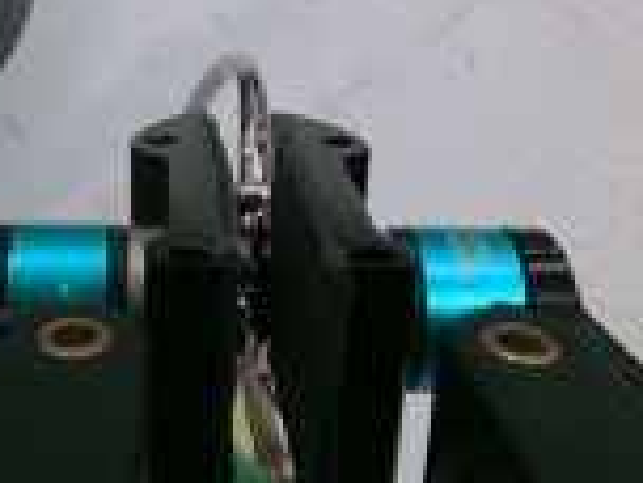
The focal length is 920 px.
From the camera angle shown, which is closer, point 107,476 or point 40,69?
point 107,476

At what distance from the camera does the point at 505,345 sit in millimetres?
77

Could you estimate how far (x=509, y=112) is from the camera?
0.853 ft

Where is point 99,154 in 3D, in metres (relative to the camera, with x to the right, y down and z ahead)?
(-0.055, -0.021, 0.223)

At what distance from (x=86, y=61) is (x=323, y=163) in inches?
5.90

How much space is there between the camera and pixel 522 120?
259 mm

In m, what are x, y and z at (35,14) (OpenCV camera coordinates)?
(-0.077, -0.061, 0.237)

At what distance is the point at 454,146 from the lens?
0.250 m

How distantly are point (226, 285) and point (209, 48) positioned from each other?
173 mm

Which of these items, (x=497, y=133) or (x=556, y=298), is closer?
(x=556, y=298)

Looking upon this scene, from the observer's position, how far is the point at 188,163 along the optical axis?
10.4 cm

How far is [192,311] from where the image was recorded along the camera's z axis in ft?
0.270

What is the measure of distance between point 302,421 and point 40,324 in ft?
0.102

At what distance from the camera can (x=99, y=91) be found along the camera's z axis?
0.231m

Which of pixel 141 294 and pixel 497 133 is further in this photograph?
pixel 497 133

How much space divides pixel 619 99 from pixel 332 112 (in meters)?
0.083

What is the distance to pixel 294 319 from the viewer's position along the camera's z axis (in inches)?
3.74

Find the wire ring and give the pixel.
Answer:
(234,95)
